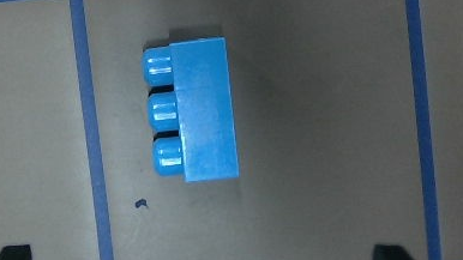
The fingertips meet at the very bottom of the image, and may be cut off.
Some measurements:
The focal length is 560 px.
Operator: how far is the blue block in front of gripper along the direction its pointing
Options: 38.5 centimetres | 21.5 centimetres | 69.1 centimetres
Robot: 21.5 centimetres
